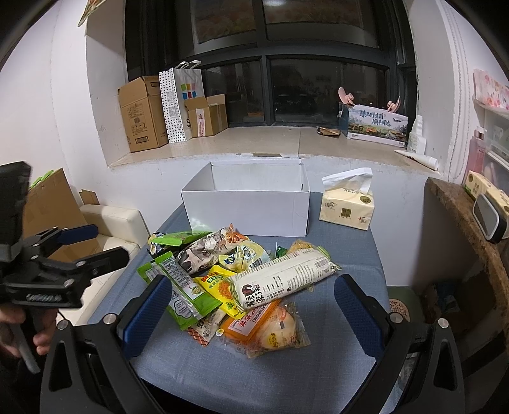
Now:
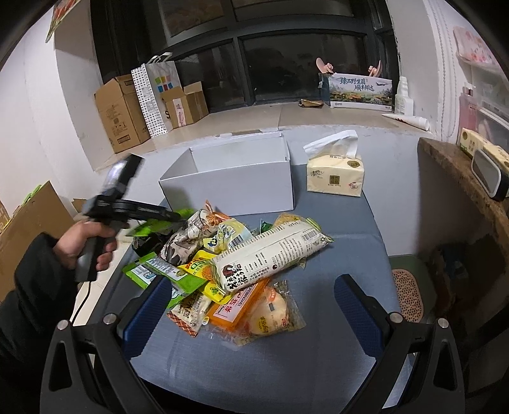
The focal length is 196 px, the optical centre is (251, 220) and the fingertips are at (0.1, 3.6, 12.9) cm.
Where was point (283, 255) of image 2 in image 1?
[297, 279]
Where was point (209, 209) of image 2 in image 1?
[231, 229]
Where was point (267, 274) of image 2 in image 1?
[282, 295]
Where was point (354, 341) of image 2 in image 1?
[351, 361]
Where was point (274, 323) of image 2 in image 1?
[283, 339]
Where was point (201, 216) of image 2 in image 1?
[221, 232]
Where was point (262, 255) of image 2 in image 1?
[279, 278]
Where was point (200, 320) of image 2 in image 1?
[213, 331]
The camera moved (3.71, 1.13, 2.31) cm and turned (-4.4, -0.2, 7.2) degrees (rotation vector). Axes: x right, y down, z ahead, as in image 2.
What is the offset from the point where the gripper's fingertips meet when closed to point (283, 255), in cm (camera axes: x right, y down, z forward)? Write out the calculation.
Match in image 1: (297, 279)
Lens distortion: too large to triangulate
Estimated depth ≈ 26.5 cm
Right of the camera ≈ 4.5 cm
Down from the camera ≈ 4.8 cm
Offset = (right, down, depth) − fingertips = (4.5, 4.8, 26.5) − (0.1, 3.6, 12.9) = (4.4, 1.2, 13.6) cm
If I closed now, would that point be between the fingertips? no
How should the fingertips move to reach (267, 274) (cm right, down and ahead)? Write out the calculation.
Match in image 1: (282, 295)
Lens distortion: too large to triangulate
Estimated depth ≈ 26.3 cm
Right of the camera ≈ 2.3 cm
Down from the camera ≈ 7.4 cm
Offset = (right, down, depth) − fingertips = (2.3, 7.4, 26.3) − (0.1, 3.6, 12.9) = (2.2, 3.8, 13.4) cm
If I closed now, would that point be between the fingertips? no
